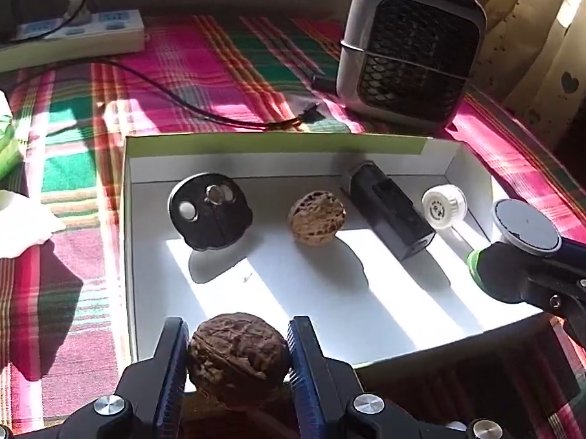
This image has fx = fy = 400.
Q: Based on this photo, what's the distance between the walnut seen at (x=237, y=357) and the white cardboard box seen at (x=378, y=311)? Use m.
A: 0.117 m
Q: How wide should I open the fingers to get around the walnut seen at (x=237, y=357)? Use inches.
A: 1.1 in
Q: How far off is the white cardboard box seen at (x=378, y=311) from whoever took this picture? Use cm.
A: 19.5 cm
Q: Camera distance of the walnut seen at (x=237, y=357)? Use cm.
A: 10.4 cm
